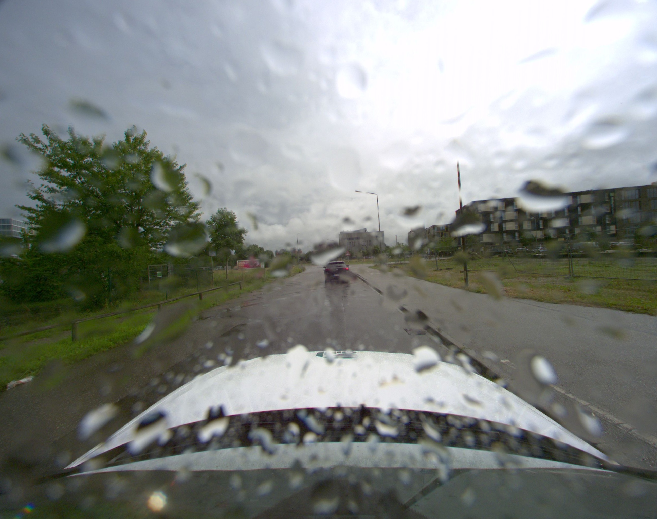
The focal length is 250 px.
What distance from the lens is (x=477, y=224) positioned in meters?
72.9

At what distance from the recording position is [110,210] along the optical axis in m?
11.9

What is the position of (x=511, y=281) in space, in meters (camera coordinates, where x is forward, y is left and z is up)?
(10.78, -7.82, -1.02)

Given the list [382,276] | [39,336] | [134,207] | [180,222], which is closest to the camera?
[39,336]

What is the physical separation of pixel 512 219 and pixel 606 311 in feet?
267

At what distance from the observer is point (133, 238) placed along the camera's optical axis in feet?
45.4

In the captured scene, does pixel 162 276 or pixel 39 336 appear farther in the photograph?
pixel 162 276

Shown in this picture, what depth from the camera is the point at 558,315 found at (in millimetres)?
5166

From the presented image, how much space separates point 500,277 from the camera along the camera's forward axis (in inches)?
496

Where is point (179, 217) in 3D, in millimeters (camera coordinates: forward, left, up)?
(15075, 9406, 2469)

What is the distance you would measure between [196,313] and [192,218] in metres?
8.72

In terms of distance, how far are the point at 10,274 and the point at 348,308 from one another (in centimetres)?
2084

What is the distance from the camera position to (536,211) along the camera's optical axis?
230ft

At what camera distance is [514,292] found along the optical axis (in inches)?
313

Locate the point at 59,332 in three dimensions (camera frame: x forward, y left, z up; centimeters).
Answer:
(674, 749, -203)

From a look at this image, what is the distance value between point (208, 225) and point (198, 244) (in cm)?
633

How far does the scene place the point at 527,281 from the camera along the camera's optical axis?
10.9 meters

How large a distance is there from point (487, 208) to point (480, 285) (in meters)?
75.6

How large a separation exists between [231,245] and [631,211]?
101 m

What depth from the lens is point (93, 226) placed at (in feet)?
39.1

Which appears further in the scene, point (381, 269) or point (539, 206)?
point (539, 206)

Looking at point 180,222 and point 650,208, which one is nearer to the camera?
point 180,222

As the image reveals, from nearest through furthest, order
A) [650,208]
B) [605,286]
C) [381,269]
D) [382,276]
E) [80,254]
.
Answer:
1. [605,286]
2. [80,254]
3. [382,276]
4. [381,269]
5. [650,208]
